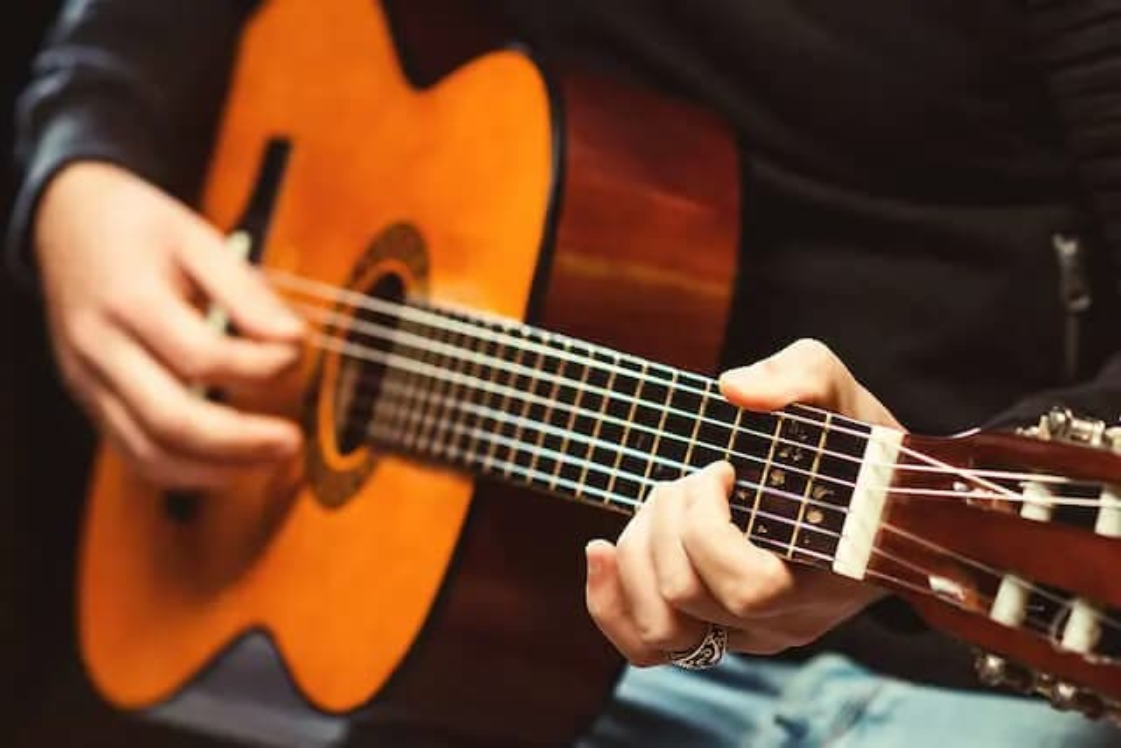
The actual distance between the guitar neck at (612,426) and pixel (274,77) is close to 0.6 m.
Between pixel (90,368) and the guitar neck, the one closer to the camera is the guitar neck.
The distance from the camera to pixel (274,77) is 1.7 m.
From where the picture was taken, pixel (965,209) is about 1.4 m away.
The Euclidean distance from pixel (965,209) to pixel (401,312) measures 0.4 m.
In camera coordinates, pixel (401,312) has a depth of 1.5 m.
